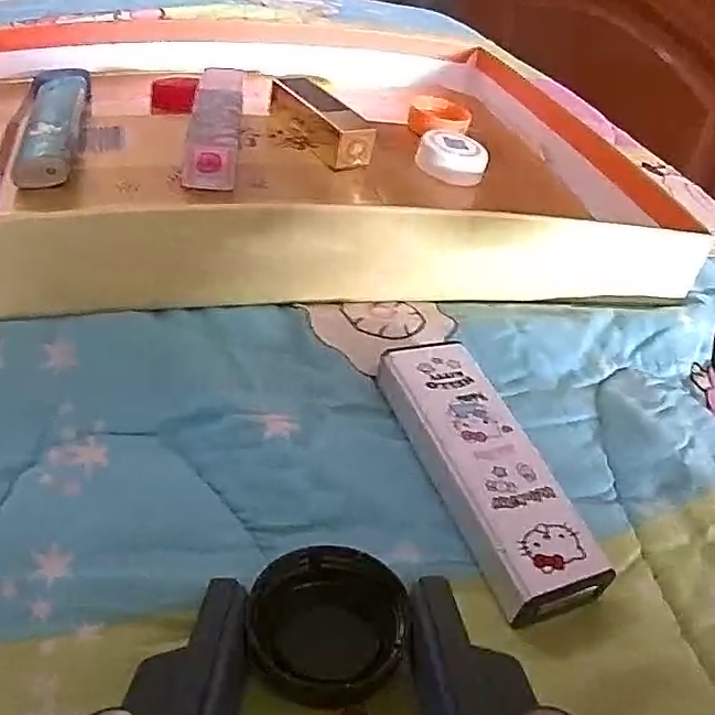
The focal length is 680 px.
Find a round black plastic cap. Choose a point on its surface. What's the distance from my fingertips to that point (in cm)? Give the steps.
Where the fingertips would meet: at (330, 598), depth ~ 13.1 cm
Round black plastic cap: at (331, 626), depth ~ 12.4 cm
Forward = object depth - fingertip depth = 12.4 - 13.1 = -0.7 cm
Right of the fingertips ~ 0.0 cm
Down from the fingertips ~ 0.4 cm
Total distance = sqrt(forward**2 + right**2 + down**2) = sqrt((-0.7)**2 + 0.0**2 + 0.4**2) = 0.8 cm
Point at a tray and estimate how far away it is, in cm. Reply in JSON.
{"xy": [273, 288], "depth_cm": 19.3}
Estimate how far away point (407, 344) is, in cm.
19.3
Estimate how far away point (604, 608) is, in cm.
14.1
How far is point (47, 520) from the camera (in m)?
0.13
